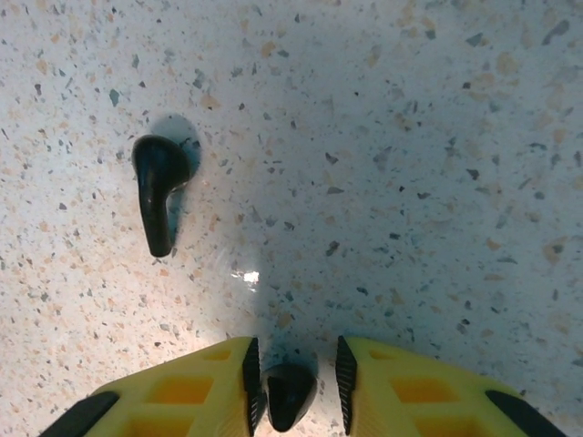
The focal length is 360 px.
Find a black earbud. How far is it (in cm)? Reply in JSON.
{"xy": [288, 384], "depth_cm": 9.0}
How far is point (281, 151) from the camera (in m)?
0.087
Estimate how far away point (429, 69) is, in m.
0.074
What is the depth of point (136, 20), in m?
0.092
